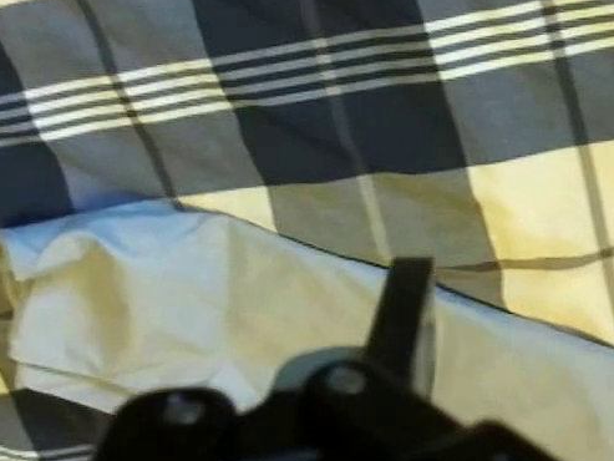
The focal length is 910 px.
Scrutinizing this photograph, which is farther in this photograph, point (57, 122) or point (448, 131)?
point (57, 122)

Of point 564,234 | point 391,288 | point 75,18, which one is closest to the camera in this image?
point 391,288

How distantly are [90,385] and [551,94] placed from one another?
44.0 cm

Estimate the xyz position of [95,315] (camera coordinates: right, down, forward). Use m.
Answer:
(-0.154, 0.064, 0.743)

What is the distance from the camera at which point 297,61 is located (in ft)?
2.027

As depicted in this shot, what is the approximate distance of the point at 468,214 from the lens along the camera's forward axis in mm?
615

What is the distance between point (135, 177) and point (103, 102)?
58 millimetres

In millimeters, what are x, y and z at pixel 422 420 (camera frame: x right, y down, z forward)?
(14, 22, 107)

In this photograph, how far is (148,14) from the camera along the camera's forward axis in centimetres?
64.7

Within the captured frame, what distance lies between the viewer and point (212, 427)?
0.111m

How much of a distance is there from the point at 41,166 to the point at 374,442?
2.177ft

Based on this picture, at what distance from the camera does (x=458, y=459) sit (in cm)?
9.3

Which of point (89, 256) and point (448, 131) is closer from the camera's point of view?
point (448, 131)

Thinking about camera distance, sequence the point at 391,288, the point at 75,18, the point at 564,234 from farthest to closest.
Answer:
the point at 75,18 > the point at 564,234 > the point at 391,288

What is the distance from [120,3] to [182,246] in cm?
17.6

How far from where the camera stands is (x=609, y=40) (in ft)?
1.719

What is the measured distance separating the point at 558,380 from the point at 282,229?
22.6 centimetres

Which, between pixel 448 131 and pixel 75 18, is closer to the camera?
pixel 448 131

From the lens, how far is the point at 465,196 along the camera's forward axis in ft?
2.003

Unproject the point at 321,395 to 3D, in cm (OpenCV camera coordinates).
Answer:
(0.2, 2.0, 11.5)

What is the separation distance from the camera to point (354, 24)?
589 millimetres

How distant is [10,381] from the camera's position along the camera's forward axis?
85.9 cm

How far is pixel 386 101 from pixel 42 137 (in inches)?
10.58
